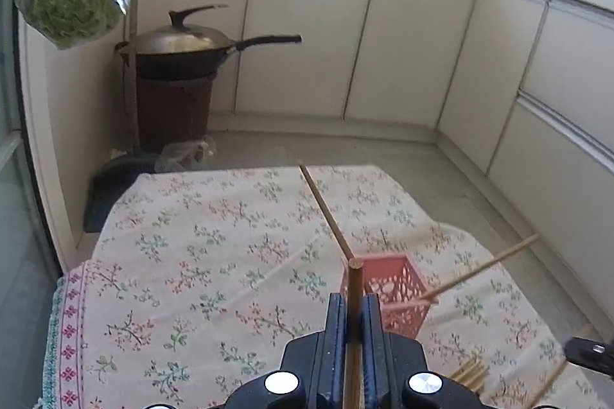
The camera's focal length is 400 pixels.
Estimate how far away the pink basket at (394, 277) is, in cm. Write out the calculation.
Physical span ≈ 9.0 cm
Edge pixels: (384, 253), (417, 333)
Apparent span = sqrt((417 - 384)^2 + (333 - 253)^2) = 87 px
Distance = focal length * physical span / apparent span = 400 * 9.0 / 87 = 41.4 cm
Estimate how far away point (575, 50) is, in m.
0.89
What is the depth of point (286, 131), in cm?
142.0
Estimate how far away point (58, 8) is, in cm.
21.1
